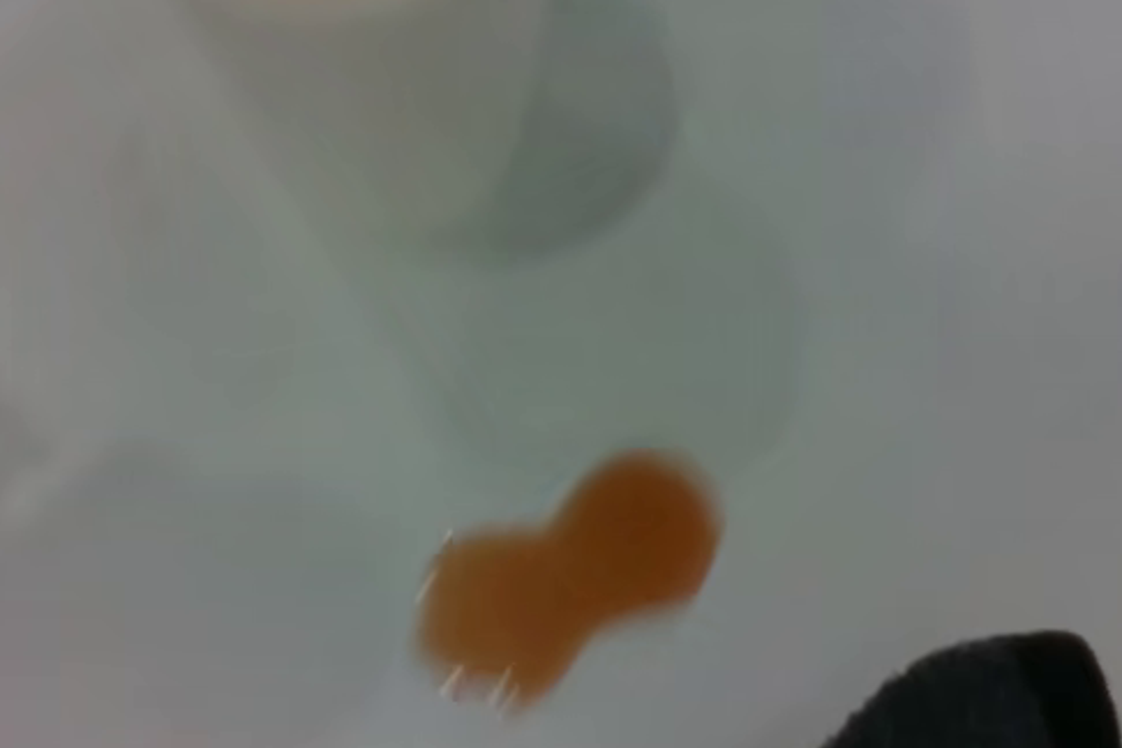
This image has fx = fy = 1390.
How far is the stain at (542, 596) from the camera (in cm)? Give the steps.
Physical size: about 6.0 cm
Edges: (425, 657), (713, 507)
Size in the image = sqrt((713 - 425)^2 + (657 - 507)^2) = 325 px
Distance from the camera = focal length * physical size / size in the image = 1390 * 6.0 / 325 = 25.7 cm
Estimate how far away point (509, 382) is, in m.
0.274
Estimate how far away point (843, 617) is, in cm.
25.6
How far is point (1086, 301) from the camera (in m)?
0.283
